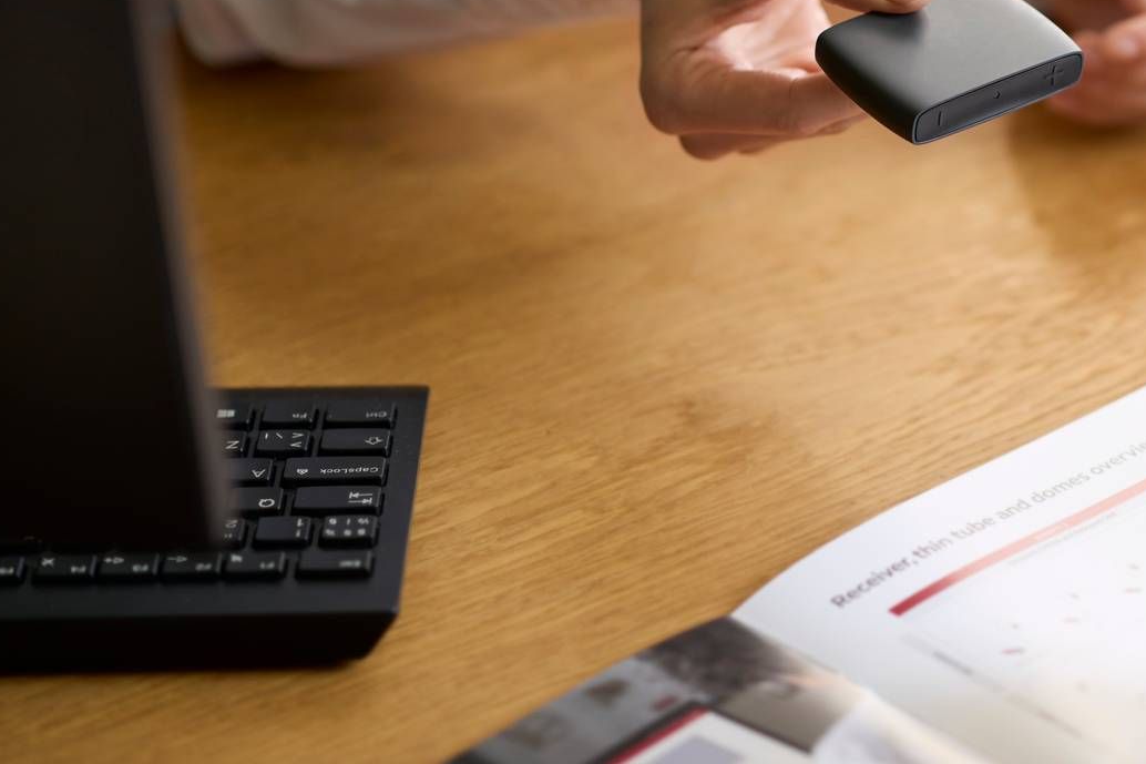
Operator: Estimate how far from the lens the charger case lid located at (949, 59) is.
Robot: About 85.8cm
